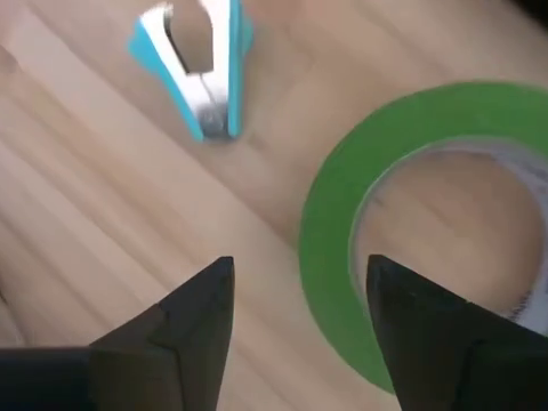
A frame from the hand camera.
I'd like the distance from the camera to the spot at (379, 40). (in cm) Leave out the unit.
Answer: 15.2
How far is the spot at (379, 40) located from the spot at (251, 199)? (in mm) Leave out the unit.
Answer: 85
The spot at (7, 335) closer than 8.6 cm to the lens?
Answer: No
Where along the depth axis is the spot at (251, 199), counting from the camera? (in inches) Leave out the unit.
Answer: 6.6
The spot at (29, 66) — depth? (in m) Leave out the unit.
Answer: 0.177
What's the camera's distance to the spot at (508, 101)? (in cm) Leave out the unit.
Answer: 12.6
